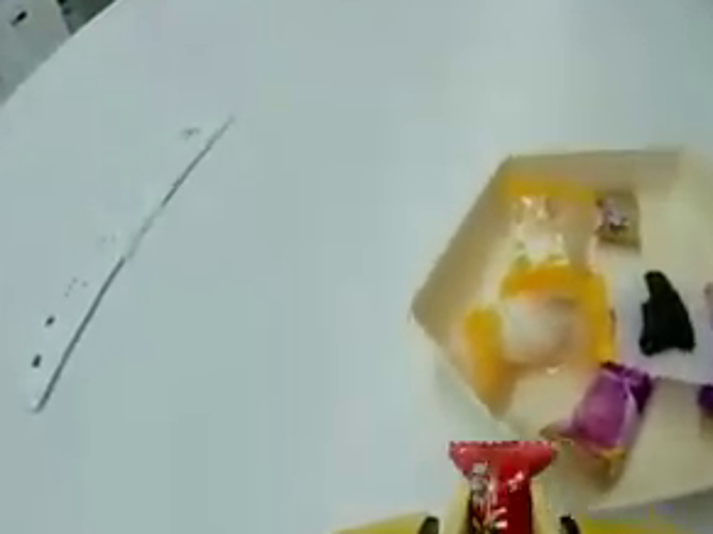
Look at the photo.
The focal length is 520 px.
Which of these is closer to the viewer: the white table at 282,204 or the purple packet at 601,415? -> the purple packet
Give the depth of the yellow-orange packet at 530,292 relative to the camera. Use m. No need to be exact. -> 0.24 m
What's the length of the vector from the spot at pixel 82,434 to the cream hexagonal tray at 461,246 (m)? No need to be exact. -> 0.26 m
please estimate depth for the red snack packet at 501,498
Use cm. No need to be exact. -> 13 cm
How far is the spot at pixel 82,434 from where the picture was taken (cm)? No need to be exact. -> 28 cm
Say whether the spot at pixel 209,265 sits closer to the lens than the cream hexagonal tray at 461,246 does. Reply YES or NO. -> NO
